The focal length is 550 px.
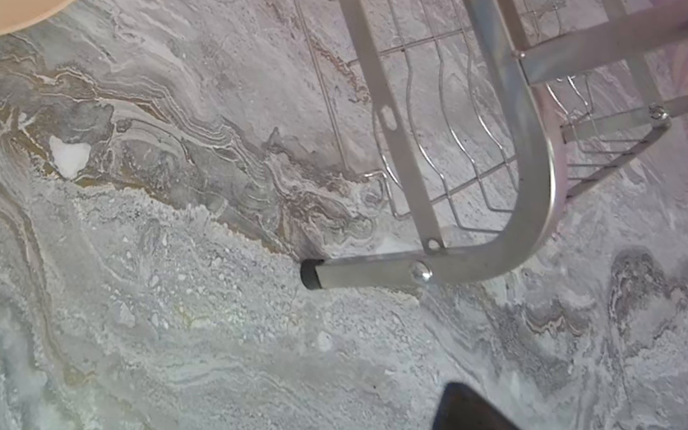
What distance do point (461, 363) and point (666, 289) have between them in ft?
1.039

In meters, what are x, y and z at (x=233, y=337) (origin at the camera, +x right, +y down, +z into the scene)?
(-0.059, 0.059, 0.302)

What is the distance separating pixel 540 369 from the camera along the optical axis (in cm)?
49.5

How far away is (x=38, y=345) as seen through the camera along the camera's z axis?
22.7 cm

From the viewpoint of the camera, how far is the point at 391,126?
28.6 centimetres

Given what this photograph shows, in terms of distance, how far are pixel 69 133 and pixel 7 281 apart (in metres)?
0.069

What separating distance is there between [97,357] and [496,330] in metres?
0.303

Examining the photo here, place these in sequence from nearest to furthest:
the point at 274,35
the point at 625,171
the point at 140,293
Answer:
the point at 140,293 < the point at 274,35 < the point at 625,171

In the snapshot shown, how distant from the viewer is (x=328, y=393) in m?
0.344

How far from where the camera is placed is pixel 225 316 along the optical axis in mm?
300

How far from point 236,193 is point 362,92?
13.2 centimetres

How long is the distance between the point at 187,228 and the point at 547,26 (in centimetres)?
45.6

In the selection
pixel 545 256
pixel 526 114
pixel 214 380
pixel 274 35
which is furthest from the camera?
pixel 545 256

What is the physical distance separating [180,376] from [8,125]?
0.459 ft

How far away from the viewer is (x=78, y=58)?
0.815 ft

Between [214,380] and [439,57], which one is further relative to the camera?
[439,57]

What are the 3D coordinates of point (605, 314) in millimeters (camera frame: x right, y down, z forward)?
(201, 68, 575)

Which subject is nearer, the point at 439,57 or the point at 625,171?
the point at 439,57

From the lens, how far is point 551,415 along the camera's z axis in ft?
1.621

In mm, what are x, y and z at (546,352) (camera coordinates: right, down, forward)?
(137, 88, 505)

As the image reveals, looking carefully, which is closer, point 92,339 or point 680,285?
point 92,339

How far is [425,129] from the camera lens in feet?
1.457

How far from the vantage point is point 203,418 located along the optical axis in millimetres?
284
